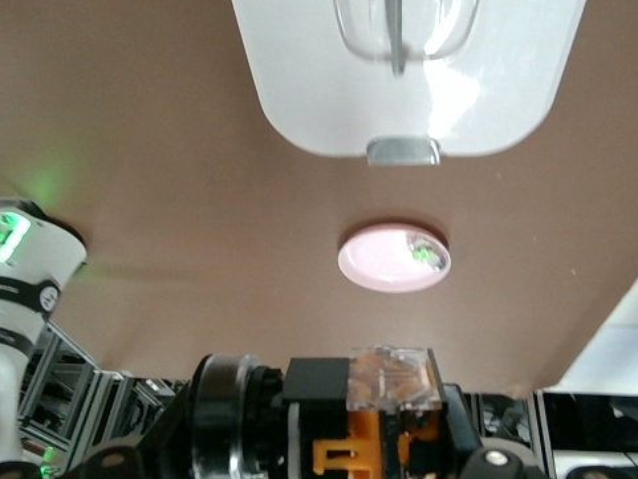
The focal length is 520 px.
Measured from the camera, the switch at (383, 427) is 12 centimetres away.
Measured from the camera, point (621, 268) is 82 centimetres away.
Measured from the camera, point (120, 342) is 126 centimetres away.
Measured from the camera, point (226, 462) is 13 centimetres away.
